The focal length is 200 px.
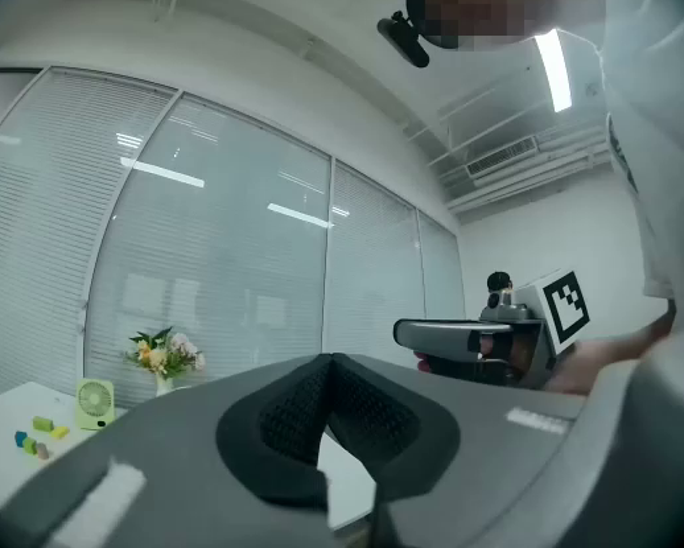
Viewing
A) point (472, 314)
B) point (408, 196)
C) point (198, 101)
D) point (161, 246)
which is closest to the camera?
point (161, 246)

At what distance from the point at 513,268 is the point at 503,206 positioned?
941 millimetres

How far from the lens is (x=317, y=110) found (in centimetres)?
132.9

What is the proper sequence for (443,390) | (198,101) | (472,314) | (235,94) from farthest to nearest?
1. (472,314)
2. (235,94)
3. (198,101)
4. (443,390)

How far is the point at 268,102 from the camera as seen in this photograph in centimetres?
105.1

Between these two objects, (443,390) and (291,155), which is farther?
(291,155)

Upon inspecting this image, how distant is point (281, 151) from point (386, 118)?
1.748m

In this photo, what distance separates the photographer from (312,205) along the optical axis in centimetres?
115.7

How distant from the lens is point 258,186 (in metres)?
0.956

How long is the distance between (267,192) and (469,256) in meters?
2.698

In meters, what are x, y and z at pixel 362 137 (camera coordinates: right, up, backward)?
(0.199, 1.270, -1.615)

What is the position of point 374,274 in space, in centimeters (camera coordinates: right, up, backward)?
(22.8, -0.1, -139.4)

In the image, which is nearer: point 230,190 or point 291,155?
point 230,190

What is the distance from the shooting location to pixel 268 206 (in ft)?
3.221

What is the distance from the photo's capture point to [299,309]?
0.999 m

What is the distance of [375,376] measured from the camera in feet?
0.277

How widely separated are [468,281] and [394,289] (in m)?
1.625

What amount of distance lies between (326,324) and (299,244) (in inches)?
18.17

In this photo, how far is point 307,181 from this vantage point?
1160 millimetres

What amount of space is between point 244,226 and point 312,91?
144.8 cm

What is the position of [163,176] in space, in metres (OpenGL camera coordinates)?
(-0.825, 0.435, -0.659)

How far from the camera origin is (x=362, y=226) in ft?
4.596
